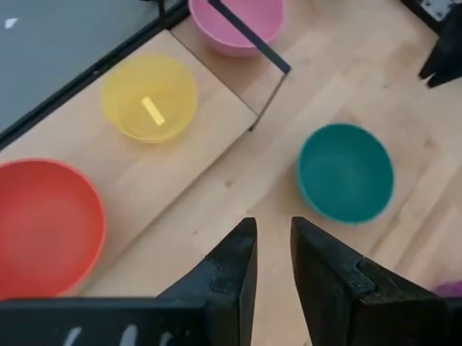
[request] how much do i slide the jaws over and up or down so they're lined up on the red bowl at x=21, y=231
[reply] Left 27.1 cm / down 12.4 cm.
